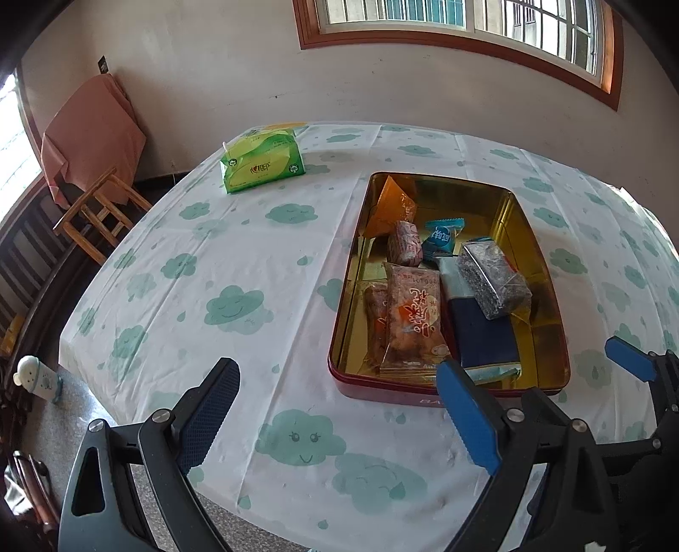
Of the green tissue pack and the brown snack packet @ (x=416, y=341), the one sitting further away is the green tissue pack.
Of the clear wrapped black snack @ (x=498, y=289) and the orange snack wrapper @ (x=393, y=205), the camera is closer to the clear wrapped black snack.
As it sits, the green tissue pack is 2.7 inches tall.
